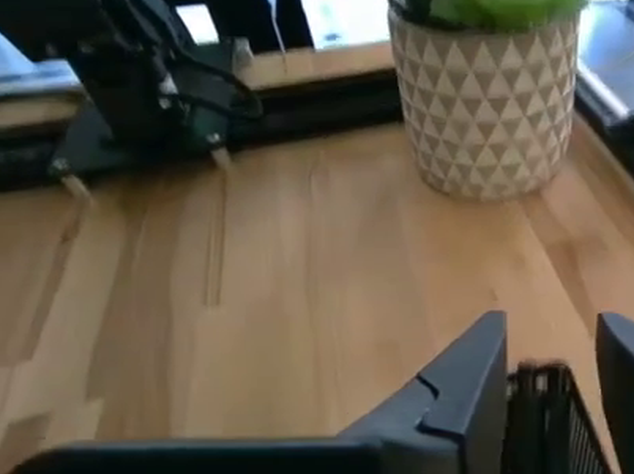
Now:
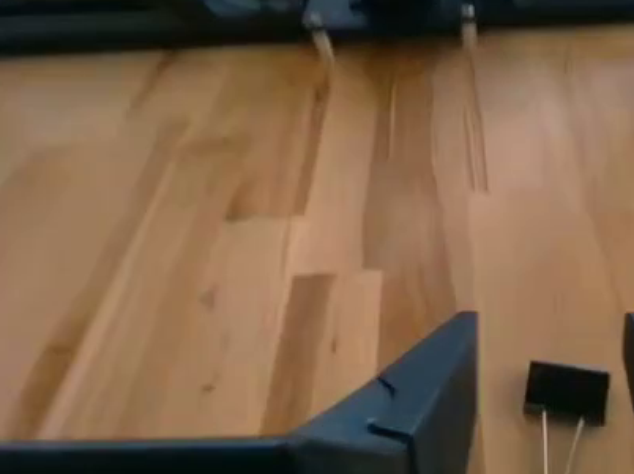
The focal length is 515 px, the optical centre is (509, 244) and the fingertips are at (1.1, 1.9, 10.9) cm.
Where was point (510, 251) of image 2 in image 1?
[230, 359]
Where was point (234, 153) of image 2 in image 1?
out of view
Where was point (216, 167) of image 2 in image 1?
out of view
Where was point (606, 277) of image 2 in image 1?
[312, 371]
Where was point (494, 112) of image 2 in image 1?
[239, 225]
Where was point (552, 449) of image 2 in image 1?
out of view
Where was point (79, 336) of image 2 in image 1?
out of view
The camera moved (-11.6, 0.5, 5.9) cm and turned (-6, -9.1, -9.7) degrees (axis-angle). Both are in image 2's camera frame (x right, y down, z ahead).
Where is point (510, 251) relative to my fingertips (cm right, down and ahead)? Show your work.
In image 1: (230, 359)
Lens distortion: small
Without the rotation = (230, 359) rotated by (6, 9.1, 9.7) degrees = (321, 260)
Shift in x = 321 − 510 = -189 px
Pixels from centre = 321 − 509 = -188 px
Depth = (focal length × move right − pixels from centre × move ahead) ÷ shift = (515 × (-11.6) − (-188) × 5.9) ÷ (-189) = (-5974 − (-1109.2)) ÷ (-189) = -4864.8 ÷ (-189) = 25.7 cm
Right of the camera = (x − centre x) × depth ÷ focal length = (510 − 509) × 25.7 ÷ 515 = 0.0 cm
Down from the camera = (y − centre y) × depth ÷ focal length = (251 − 244) × 25.7 ÷ 515 = 0.3 cm
From the fingertips = (right, down, depth) − fingertips = (0.0, 0.3, 25.7) − (1.1, 1.9, 10.9) = (-1.1, -1.6, 14.8) cm
Between the fingers? no
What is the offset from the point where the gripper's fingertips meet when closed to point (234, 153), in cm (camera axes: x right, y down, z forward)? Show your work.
In image 1: out of view, so can't triangulate
Depth by eye ≈ 30.2 cm
Right of the camera ≈ -16.3 cm
Down from the camera ≈ -5.4 cm
From the fingertips = (right, down, depth) − fingertips = (-16.3, -5.4, 30.2) − (1.1, 1.9, 10.9) = (-17.4, -7.3, 19.3) cm
Between the fingers? no
